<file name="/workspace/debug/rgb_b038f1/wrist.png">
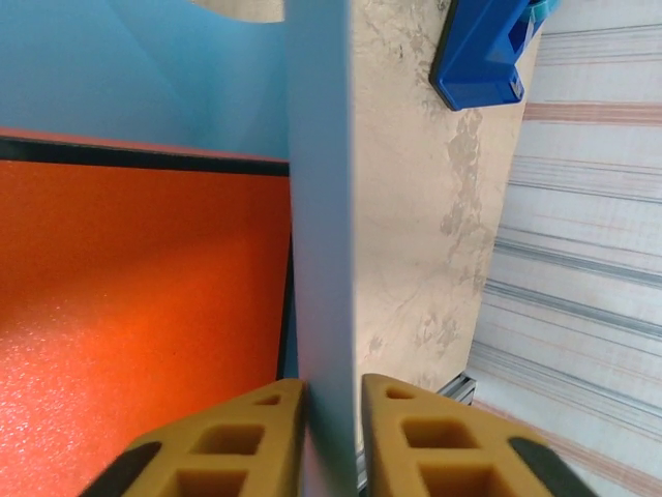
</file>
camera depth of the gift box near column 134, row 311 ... 4 inches
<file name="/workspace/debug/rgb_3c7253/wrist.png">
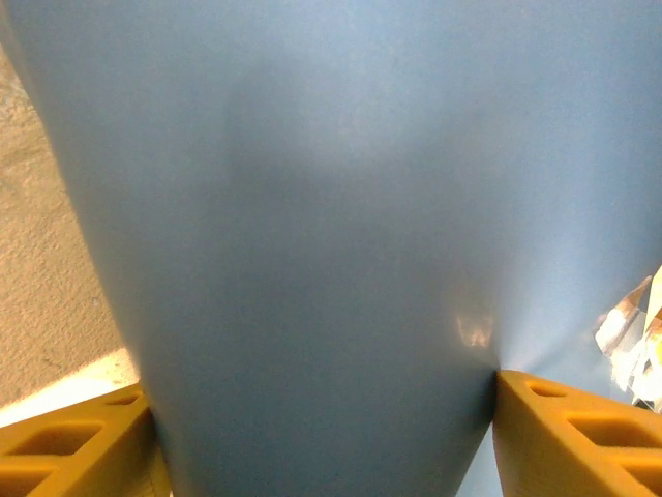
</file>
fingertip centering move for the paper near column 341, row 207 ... right: 0 inches and up: 2 inches
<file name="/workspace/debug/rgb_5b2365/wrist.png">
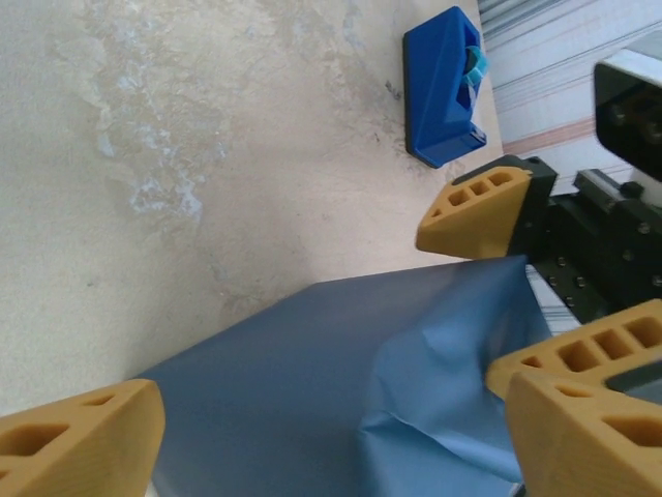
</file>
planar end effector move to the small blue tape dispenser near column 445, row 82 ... right: 5 inches and up: 2 inches
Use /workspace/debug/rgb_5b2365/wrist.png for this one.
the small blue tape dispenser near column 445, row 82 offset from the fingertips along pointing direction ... 15 inches
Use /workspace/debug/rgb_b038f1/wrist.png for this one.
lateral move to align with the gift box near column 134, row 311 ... left: 2 inches
